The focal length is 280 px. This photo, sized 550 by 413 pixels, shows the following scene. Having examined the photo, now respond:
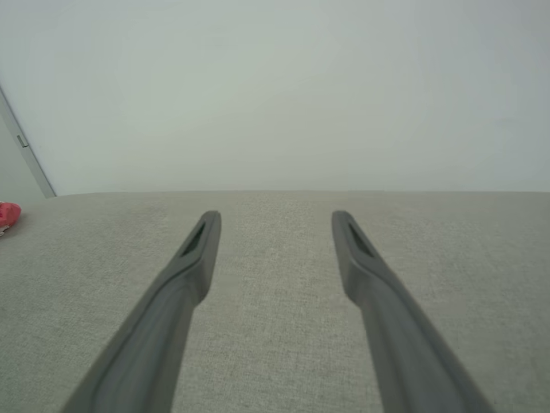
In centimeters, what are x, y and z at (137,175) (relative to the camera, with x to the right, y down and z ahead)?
(-38.1, -8.7, 77.0)

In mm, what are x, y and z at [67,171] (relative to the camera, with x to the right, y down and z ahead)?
(-631, -105, 833)

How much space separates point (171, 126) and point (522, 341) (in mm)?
708

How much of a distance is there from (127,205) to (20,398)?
1.125 feet

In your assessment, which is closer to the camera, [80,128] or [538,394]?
[538,394]

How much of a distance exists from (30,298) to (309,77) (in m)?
0.556

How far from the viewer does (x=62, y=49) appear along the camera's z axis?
2.125 feet

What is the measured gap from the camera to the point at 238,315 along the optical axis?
0.252m

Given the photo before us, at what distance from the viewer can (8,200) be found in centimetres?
76.1

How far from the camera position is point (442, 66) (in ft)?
1.615

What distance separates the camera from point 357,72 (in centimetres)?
52.8

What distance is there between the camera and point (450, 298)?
243 millimetres

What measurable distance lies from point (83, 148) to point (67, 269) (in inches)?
22.53

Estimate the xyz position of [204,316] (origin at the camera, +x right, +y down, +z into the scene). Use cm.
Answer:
(-6.4, 10.0, 25.5)

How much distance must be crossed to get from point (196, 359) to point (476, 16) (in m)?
0.634

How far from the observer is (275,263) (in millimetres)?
306

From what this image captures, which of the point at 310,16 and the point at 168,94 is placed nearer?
the point at 310,16

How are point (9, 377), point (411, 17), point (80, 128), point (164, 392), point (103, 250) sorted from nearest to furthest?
point (164, 392) → point (9, 377) → point (103, 250) → point (411, 17) → point (80, 128)

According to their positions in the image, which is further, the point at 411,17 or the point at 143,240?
the point at 411,17

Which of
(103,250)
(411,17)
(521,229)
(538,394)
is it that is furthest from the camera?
(411,17)

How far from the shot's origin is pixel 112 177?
79.8cm

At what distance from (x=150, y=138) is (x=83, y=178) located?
0.985 ft

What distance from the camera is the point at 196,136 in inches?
26.38
